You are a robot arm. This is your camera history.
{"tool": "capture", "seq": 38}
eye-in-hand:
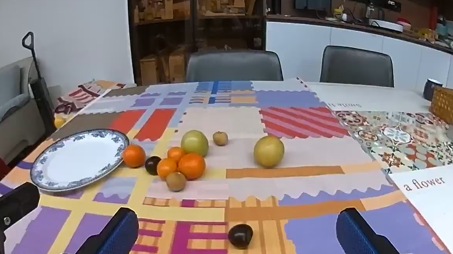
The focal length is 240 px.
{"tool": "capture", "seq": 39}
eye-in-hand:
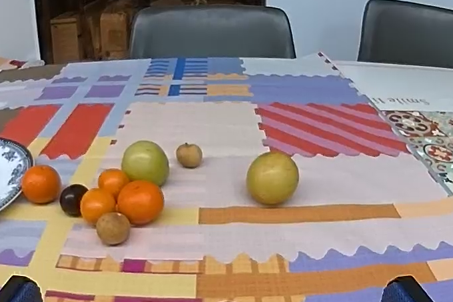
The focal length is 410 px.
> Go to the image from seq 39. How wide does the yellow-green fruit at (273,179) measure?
Looks like 4.8 cm.
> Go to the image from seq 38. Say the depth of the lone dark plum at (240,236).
The camera is 24.2 cm from the lone dark plum at (240,236).
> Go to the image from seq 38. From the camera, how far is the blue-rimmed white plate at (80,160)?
38.9 cm from the camera.
